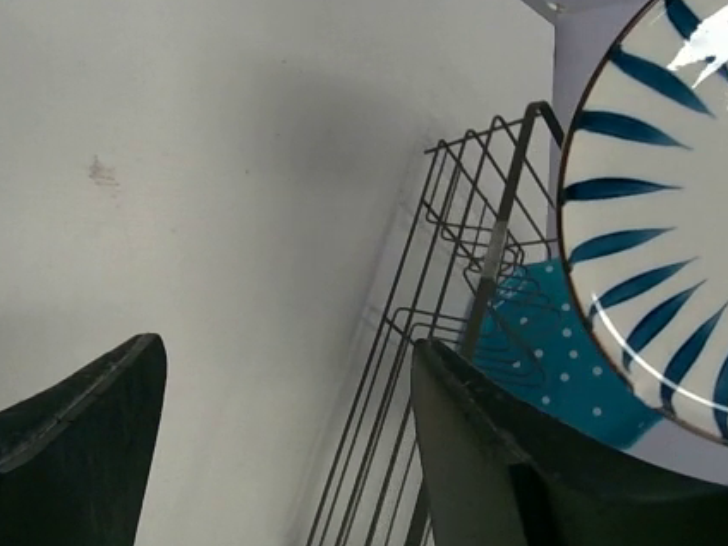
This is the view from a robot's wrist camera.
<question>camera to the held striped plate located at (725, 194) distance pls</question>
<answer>The held striped plate located at (725, 194) is at a depth of 25.8 cm.</answer>
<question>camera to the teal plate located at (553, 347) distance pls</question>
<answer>The teal plate located at (553, 347) is at a depth of 64.6 cm.</answer>
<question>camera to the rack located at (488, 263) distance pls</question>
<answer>The rack located at (488, 263) is at a depth of 47.2 cm.</answer>
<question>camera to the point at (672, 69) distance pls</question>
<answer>The point at (672, 69) is at a depth of 24.9 cm.</answer>
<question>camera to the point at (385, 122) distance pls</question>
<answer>The point at (385, 122) is at a depth of 55.3 cm.</answer>
